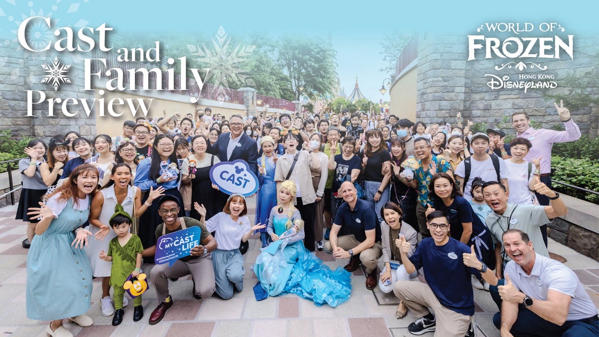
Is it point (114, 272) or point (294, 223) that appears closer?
point (114, 272)

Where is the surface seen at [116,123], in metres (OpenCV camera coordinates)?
(-6.47, -1.60, 11.12)

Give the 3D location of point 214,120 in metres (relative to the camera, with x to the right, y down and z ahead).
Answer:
(-3.40, -1.94, 12.57)

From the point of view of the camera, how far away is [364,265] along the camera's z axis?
3.97 metres

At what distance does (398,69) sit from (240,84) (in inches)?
599

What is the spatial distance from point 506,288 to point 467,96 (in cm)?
899

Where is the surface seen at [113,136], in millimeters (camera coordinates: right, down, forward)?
(-6506, -1121, 10984)

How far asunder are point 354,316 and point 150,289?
7.80 feet

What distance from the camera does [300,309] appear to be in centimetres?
323

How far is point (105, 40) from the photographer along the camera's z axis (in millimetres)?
9812

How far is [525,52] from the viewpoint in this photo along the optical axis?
8.56m

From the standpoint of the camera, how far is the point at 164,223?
333 centimetres

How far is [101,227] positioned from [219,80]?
23554 mm

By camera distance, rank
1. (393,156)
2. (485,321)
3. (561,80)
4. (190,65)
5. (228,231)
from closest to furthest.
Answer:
1. (485,321)
2. (228,231)
3. (393,156)
4. (561,80)
5. (190,65)

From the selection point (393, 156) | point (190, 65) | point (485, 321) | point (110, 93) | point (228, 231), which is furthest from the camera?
point (190, 65)

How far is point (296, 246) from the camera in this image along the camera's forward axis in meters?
3.88

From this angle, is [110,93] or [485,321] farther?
[110,93]

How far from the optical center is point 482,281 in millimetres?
3592

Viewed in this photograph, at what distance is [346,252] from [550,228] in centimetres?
389

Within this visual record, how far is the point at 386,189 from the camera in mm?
4395

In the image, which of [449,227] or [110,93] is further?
[110,93]

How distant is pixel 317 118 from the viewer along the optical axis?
10.9 m

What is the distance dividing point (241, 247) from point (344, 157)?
201 cm
